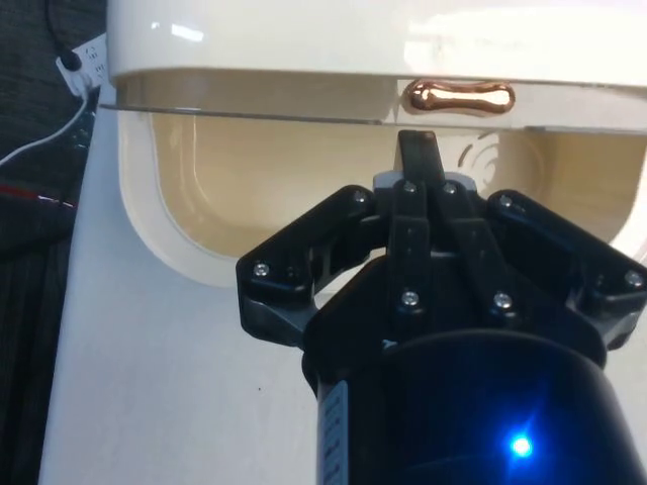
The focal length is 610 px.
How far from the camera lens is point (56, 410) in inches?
21.93

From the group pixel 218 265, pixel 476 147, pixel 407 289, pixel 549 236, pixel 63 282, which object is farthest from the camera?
pixel 63 282

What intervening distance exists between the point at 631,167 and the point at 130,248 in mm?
396

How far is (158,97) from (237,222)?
0.270m

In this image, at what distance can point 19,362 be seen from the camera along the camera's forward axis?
1.276 metres

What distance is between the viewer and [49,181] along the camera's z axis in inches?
52.43

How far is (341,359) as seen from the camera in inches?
5.20

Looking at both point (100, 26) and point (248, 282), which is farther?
point (100, 26)

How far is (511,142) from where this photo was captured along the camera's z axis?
0.532 m

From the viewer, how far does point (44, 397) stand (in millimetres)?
1286

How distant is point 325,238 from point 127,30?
14.9 cm

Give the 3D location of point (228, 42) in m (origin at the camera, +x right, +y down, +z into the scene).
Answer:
(-0.038, -0.084, 0.247)

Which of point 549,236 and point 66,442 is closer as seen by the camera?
point 549,236

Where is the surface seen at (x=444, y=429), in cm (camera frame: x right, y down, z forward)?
(2.1, 3.1, 10.7)

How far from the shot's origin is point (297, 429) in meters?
0.565

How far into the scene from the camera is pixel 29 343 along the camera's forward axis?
127.2cm

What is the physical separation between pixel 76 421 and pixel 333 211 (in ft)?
1.547

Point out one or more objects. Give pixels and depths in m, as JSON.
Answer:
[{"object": "copper handle", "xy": [459, 96], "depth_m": 0.255}]
